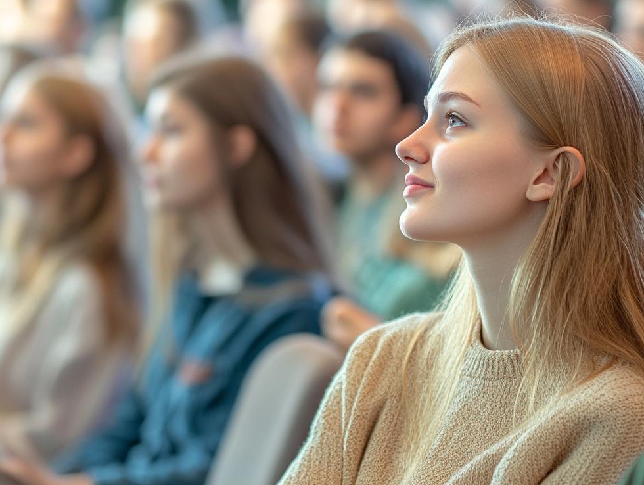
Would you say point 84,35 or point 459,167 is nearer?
point 459,167

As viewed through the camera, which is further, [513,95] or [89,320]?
[89,320]

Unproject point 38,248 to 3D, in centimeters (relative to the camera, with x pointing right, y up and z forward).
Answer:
(-65, -1, 243)

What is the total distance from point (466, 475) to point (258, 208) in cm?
105

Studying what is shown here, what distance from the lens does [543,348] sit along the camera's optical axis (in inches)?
41.7

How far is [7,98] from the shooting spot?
103 inches

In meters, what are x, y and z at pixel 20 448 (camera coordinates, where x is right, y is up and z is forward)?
(-0.60, -0.41, 2.12)

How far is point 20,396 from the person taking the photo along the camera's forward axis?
227 centimetres

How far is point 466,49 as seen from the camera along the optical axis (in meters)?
1.12

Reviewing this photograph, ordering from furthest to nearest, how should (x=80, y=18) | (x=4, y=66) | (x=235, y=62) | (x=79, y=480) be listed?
(x=80, y=18) → (x=4, y=66) → (x=235, y=62) → (x=79, y=480)

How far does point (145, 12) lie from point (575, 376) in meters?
3.97

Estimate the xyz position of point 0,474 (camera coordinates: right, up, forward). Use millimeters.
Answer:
(-506, -366, 1670)

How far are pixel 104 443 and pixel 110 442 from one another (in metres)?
0.01

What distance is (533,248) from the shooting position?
3.48 ft

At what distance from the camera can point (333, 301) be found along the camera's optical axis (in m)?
1.77

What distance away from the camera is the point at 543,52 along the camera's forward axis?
107cm

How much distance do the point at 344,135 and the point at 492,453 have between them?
157 cm

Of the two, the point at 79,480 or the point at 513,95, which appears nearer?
the point at 513,95

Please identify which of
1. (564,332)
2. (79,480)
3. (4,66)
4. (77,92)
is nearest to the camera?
(564,332)

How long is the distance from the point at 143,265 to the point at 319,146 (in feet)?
3.42

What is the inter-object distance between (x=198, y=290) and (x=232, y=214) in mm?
156

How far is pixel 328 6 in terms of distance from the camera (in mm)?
7295

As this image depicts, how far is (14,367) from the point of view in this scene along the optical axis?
2.30m
